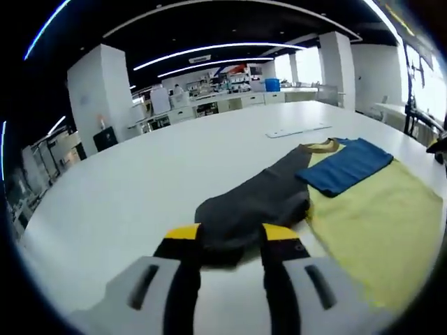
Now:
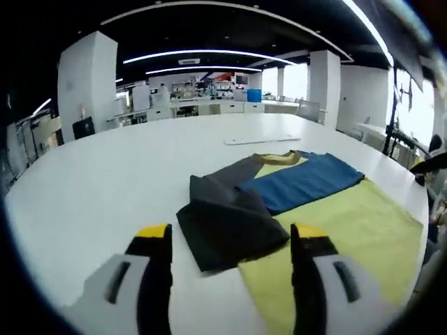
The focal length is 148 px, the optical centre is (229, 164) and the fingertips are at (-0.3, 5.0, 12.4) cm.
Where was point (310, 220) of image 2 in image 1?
[360, 198]
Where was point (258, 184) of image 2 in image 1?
[313, 171]
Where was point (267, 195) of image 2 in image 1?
[324, 180]
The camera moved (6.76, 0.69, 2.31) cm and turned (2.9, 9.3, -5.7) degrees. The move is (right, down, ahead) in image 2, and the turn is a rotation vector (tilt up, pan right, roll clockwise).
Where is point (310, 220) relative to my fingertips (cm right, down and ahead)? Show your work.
Same point in image 1: (360, 198)
Lens distortion: too large to triangulate
Estimated depth: about 17.6 cm
Right of the camera: about 11.4 cm
Down from the camera: about 8.0 cm
Offset = (right, down, depth) - fingertips = (11.4, 8.0, 17.6) - (-0.3, 5.0, 12.4) = (11.7, 3.0, 5.2) cm
Would the fingertips close on that exact spot? no
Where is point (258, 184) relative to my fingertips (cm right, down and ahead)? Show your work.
Same point in image 1: (313, 171)
Lens distortion: too large to triangulate
Estimated depth: about 24.8 cm
Right of the camera = (x - centre x) * depth / focal length = (258 - 229) * 24.8 / 148 = 4.9 cm
Down from the camera = (y - centre y) * depth / focal length = (184 - 164) * 24.8 / 148 = 3.4 cm
Offset = (right, down, depth) - fingertips = (4.9, 3.4, 24.8) - (-0.3, 5.0, 12.4) = (5.2, -1.6, 12.4) cm
Would the fingertips close on that exact spot? no
